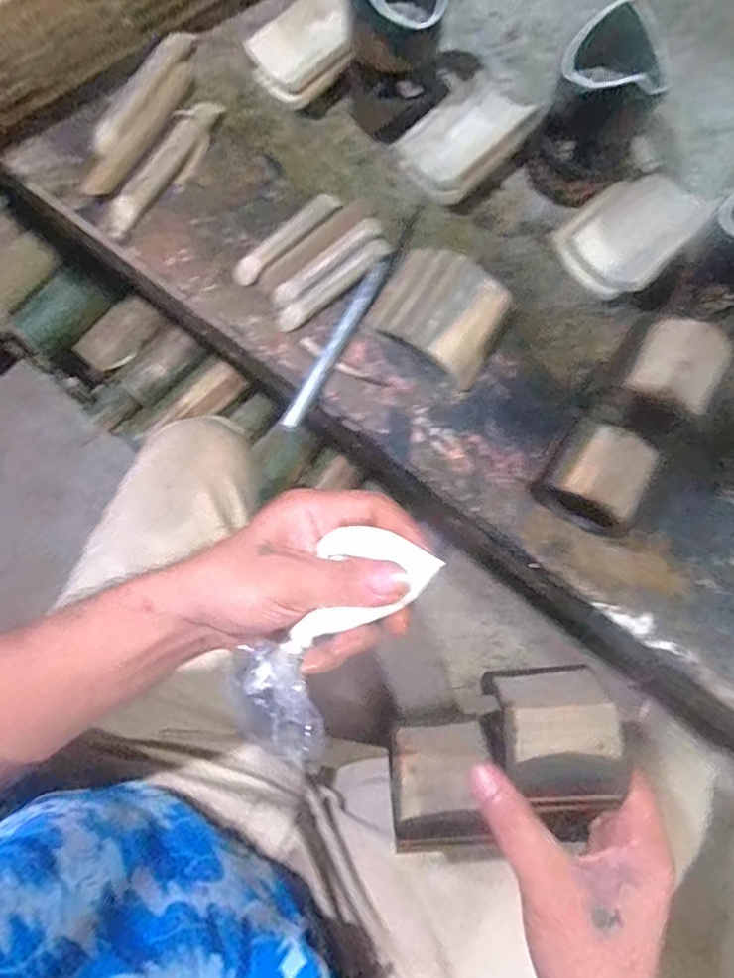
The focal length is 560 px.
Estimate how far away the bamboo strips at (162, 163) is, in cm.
51.3
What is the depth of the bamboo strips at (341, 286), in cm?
49.1
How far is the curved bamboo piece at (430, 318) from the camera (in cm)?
47.2
